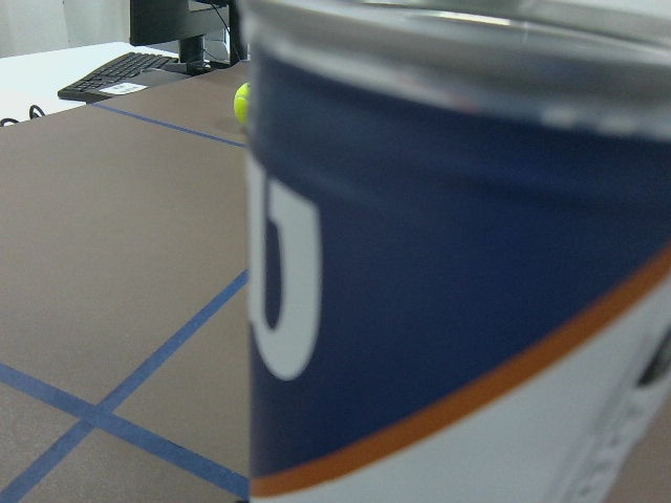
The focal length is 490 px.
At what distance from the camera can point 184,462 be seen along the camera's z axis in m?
0.239

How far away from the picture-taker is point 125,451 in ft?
0.788

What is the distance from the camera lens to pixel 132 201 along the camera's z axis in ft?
1.503

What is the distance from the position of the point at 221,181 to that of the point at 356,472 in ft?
1.355

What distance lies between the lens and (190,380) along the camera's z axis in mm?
283

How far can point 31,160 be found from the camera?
50.6 centimetres

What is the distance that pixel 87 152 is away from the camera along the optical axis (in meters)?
0.541

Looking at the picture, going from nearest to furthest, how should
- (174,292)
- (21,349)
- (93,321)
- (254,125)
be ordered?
1. (254,125)
2. (21,349)
3. (93,321)
4. (174,292)

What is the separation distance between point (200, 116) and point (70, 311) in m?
0.433

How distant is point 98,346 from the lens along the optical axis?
29.8cm

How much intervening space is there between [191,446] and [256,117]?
0.546 ft

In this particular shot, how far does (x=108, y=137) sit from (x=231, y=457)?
0.471m

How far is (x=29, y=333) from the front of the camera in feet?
0.982

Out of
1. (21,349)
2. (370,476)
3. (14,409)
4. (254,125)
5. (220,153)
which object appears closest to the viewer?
(370,476)

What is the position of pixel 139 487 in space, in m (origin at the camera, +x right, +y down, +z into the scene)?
(-0.091, 0.109, 0.226)

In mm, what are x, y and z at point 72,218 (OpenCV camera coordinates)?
(-227, -30, 420)

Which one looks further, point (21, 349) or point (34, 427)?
point (21, 349)

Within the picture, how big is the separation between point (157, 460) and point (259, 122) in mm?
170

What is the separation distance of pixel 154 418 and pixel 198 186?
0.964ft

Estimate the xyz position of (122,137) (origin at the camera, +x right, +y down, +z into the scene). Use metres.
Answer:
(-0.258, -0.140, 0.589)

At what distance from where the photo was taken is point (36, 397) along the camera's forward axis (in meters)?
0.261

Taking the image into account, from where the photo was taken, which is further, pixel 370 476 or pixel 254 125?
pixel 254 125
